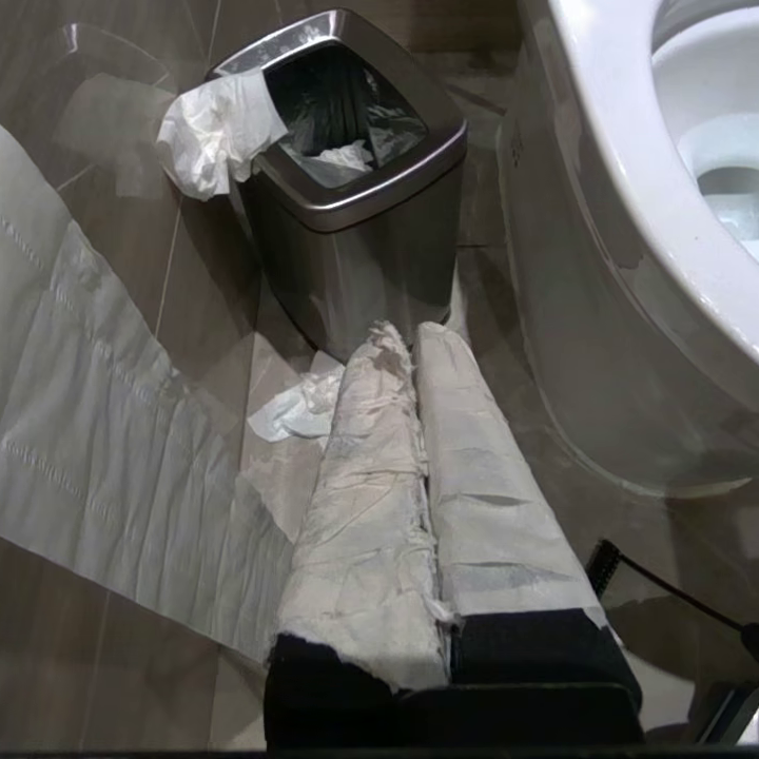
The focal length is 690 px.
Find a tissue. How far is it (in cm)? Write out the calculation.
Position in the image: (222, 124)
Opposite edges: (161, 161), (276, 112)
Apparent span = sqrt((276 - 161)^2 + (161 - 112)^2) = 125 px
True span ≈ 10.4 cm
Depth = focal length * true span / apparent span = 690 * 10.4 / 125 = 57.4 cm
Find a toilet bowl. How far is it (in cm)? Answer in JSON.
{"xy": [757, 149], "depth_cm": 59.1}
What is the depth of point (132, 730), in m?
0.492
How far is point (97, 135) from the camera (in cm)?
44.4
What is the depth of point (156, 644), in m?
0.538
